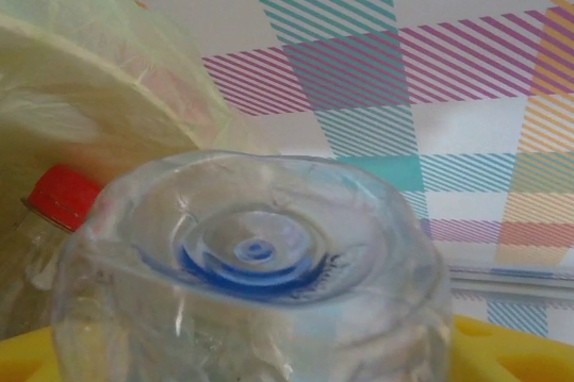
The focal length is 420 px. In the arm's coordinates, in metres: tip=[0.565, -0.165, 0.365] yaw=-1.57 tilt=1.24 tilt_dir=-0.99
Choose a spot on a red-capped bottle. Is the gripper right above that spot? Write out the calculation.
Red-capped bottle: pixel (58, 199)
Spot straight below the gripper: (134, 316)
Offset right in the image ~ 0.023 m, after correcting for the viewing angle (in raw pixels, the point is left of the landing spot)
Offset up in the image ~ 0.032 m
Image right, in the arm's axes = (cos(yaw), sin(yaw)) = (cos(-1.57), sin(-1.57)) = (0.001, -1.000)
Image up, in the arm's axes = (-sin(yaw), cos(yaw)) = (1.000, 0.001)
Move = offset right * image right + offset up * image up = 0.023 * (0.001, -1.000) + 0.032 * (1.000, 0.001) = (0.032, -0.023) m
Goal = tip + move = (0.565, -0.165) + (0.032, -0.023) = (0.597, -0.188) m
Distance to move = sqrt(0.032**2 + (-0.023)**2) = 0.039 m
Lined up (within 0.02 m)? 0.039 >= 0.02, so no
